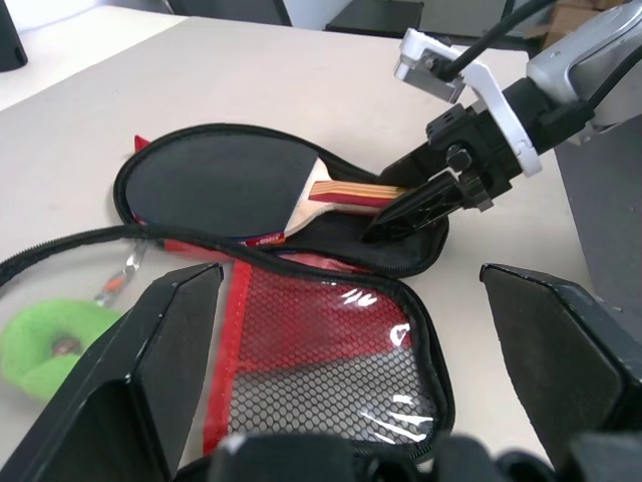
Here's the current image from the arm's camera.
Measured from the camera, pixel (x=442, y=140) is 0.245 m away.
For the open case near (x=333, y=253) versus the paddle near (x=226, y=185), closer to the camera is the open case.
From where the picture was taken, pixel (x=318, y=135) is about 0.418 m away.
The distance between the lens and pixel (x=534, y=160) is 0.222 m.
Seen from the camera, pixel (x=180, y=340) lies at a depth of 0.073 m.
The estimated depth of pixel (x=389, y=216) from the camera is 0.270 m.
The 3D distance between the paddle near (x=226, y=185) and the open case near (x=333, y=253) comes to 0.124 m.
